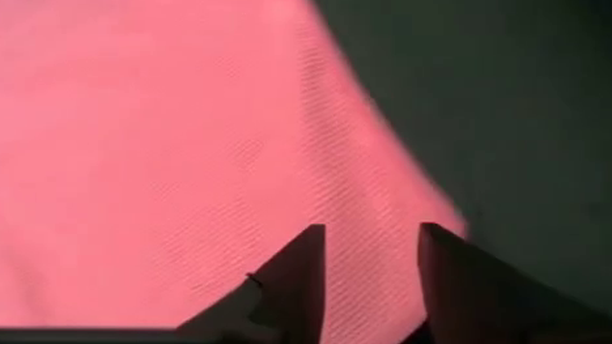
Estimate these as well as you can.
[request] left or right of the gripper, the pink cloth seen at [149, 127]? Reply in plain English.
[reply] In this image, the pink cloth seen at [149, 127] sits on the gripper's left.
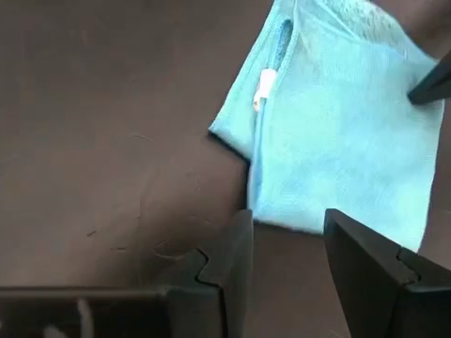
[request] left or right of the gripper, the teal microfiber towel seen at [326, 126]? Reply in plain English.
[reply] In this image, the teal microfiber towel seen at [326, 126] sits on the gripper's right.
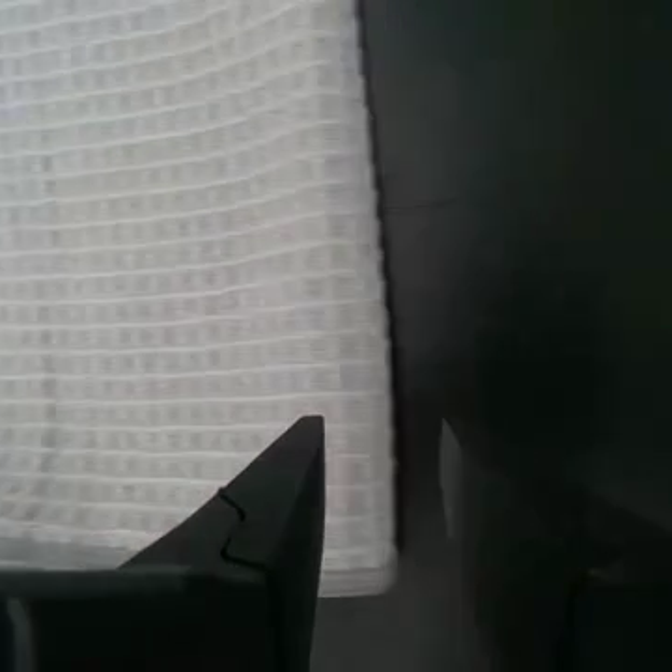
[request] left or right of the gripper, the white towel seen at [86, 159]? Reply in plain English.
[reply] In this image, the white towel seen at [86, 159] sits on the gripper's left.
